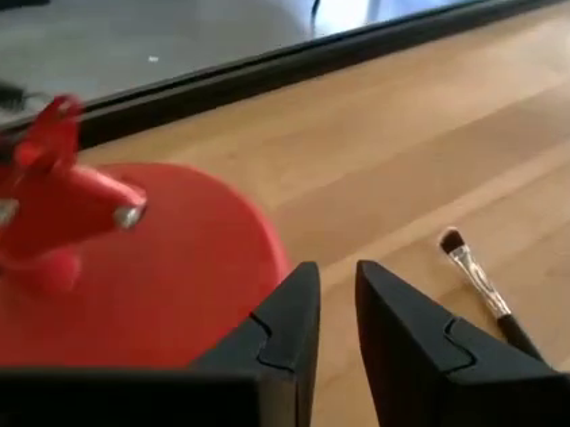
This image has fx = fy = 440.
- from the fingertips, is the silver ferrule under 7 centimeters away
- No.
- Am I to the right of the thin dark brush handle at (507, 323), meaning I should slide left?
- No.
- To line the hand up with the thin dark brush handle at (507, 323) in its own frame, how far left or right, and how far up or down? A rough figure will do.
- Right 9 centimeters, down 7 centimeters.
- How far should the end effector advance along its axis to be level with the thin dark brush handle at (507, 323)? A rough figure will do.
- Approx. 8 centimeters.
